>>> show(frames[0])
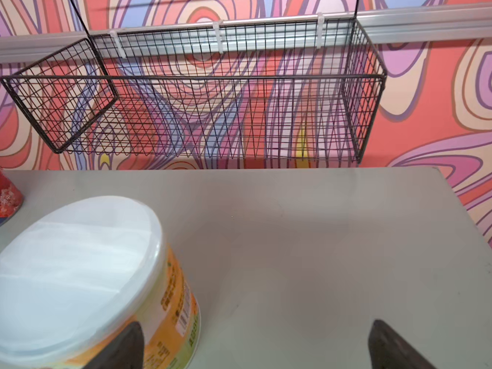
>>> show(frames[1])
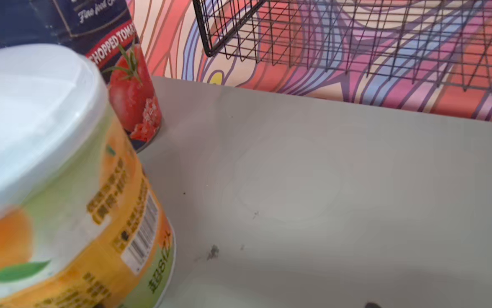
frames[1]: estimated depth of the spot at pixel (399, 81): 37 cm.
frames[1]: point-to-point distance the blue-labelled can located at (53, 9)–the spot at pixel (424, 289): 19 cm.
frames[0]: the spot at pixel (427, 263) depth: 18 cm.
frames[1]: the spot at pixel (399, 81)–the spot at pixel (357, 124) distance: 23 cm.
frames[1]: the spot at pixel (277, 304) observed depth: 11 cm.
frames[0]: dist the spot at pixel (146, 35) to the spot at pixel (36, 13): 21 cm.
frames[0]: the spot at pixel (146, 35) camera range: 35 cm.
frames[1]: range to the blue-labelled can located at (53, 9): 12 cm.
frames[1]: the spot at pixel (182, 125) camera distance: 20 cm.
